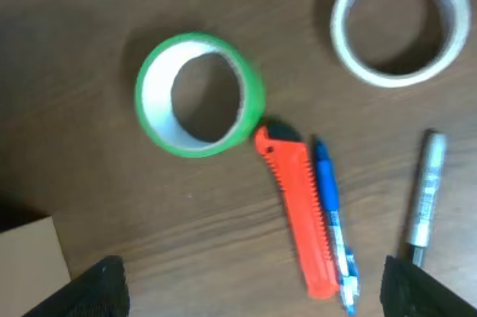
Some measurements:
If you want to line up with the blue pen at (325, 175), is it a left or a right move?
Right
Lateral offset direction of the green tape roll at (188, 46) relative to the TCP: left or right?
Left
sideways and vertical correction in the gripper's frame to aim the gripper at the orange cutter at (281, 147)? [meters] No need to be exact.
Right by 0.02 m / down by 0.07 m
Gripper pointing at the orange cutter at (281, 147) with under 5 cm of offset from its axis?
No
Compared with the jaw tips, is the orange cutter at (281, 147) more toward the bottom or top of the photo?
Top
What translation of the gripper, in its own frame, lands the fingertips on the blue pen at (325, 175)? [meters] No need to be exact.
Right by 0.05 m / down by 0.09 m / forward by 0.20 m
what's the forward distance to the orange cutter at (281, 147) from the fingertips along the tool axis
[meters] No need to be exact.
Approx. 0.21 m
